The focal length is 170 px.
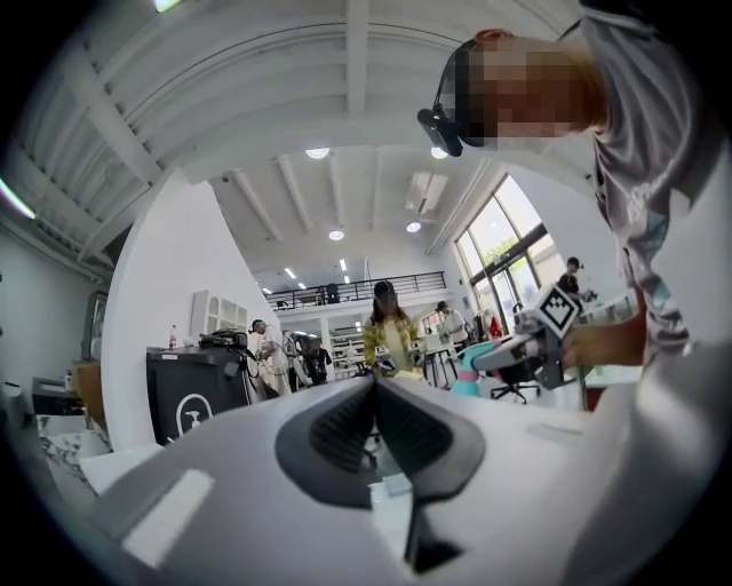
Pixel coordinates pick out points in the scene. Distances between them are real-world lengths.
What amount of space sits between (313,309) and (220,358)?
5756 mm

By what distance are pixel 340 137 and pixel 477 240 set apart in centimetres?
605.0

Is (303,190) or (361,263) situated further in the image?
(361,263)

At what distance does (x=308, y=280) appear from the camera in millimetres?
7857

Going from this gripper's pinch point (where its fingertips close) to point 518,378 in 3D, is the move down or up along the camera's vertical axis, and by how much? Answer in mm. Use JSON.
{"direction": "down", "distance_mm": 92}

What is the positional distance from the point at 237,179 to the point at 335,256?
4554 millimetres

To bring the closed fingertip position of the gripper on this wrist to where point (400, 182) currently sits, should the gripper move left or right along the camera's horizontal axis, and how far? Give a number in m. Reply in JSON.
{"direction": "right", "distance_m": 1.087}

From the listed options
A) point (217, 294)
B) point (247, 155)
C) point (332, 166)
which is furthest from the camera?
point (332, 166)

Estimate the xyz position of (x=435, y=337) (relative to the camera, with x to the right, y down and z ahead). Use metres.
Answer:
(1.105, 0.746, 2.709)

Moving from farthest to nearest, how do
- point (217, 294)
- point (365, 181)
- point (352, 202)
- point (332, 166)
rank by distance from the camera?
1. point (352, 202)
2. point (365, 181)
3. point (332, 166)
4. point (217, 294)

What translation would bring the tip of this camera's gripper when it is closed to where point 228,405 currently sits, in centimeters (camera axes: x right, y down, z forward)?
(-81.6, 60.2, 61.2)

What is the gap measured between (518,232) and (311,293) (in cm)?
739.1

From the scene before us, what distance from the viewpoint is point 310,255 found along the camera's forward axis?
705.6cm

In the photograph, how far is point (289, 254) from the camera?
6.998 meters

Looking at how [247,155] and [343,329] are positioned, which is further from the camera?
[343,329]

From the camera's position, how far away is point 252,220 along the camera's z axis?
573.6 centimetres

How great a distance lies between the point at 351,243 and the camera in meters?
7.342

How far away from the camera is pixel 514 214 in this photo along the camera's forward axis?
3.654 meters

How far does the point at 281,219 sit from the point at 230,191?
222.9 cm

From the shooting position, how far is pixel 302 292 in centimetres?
694.9

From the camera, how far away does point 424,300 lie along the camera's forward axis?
22.048 ft

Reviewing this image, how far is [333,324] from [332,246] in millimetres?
3316

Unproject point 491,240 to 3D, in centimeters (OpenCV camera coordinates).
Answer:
(395.2, -165.7, 476.2)

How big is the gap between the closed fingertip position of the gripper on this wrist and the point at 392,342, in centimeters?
122.7

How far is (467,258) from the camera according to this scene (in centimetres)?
615.7

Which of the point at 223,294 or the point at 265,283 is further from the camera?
the point at 265,283

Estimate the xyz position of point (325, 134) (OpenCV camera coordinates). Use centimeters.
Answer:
(-29.8, -108.9, 92.5)
